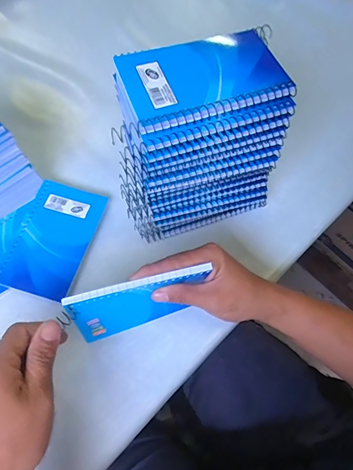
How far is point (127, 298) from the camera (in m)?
0.322
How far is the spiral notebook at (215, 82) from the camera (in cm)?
28.4
